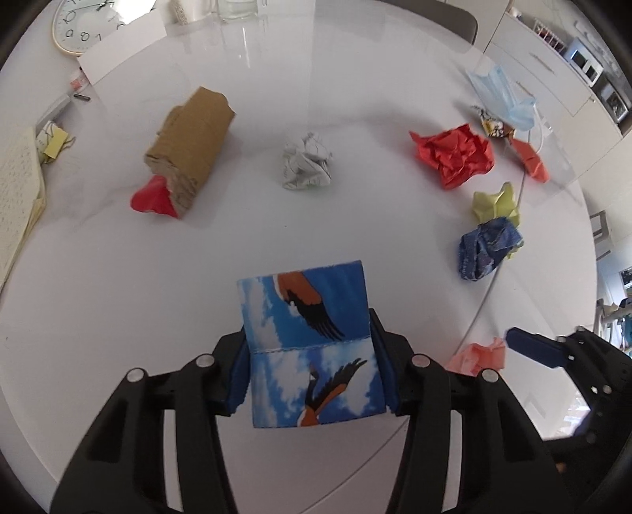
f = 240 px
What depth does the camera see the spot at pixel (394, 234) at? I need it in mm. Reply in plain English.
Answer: Estimated at 161 millimeters.
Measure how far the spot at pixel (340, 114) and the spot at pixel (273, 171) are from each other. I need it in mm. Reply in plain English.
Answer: Around 88 millimeters, point to point.
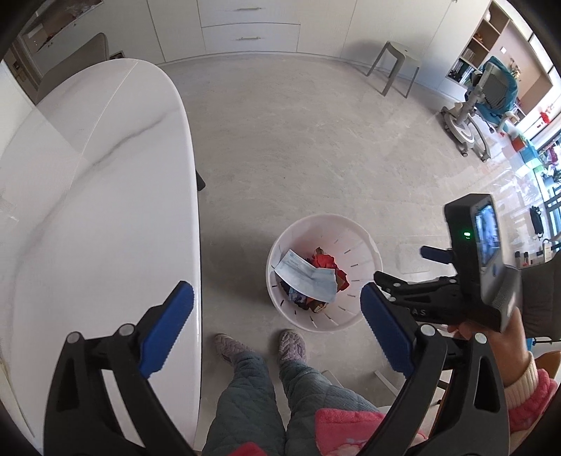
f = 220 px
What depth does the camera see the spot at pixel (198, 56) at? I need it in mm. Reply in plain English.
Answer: Estimated at 1361 millimeters.
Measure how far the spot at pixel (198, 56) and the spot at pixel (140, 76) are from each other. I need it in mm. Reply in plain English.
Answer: Around 1675 millimeters, point to point.
